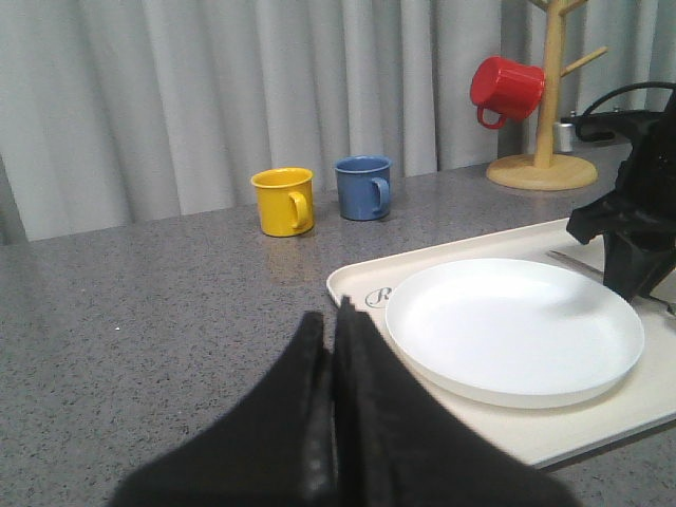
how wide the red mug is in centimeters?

The red mug has a width of 9.7 centimetres.

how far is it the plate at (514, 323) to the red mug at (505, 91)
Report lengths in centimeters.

distance from the plate to the red mug is roughly 37.0 centimetres

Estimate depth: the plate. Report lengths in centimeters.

The depth of the plate is 41.5 centimetres.

